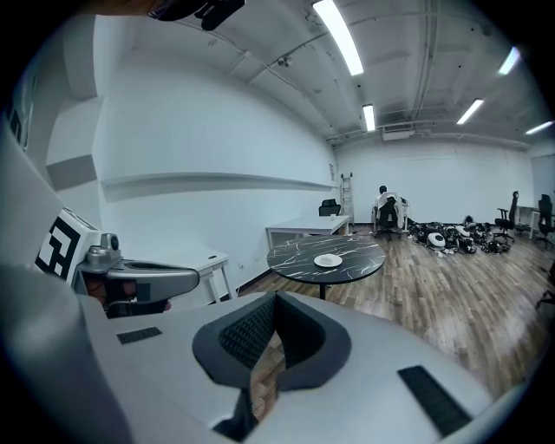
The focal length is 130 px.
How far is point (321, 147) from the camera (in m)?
3.352
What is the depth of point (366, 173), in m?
3.767
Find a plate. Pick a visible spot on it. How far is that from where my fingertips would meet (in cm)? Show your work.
Where the fingertips would meet: pixel (269, 286), depth ≈ 10.7 cm
Plate: pixel (327, 260), depth ≈ 69.7 cm
Forward = object depth - fingertip depth = 69.7 - 10.7 = 59.0 cm
Right of the fingertips ≈ 28.5 cm
Down from the fingertips ≈ 14.7 cm
Total distance = sqrt(forward^2 + right^2 + down^2) = sqrt(59.0^2 + 28.5^2 + 14.7^2) = 67.2 cm
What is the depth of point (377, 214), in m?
2.595
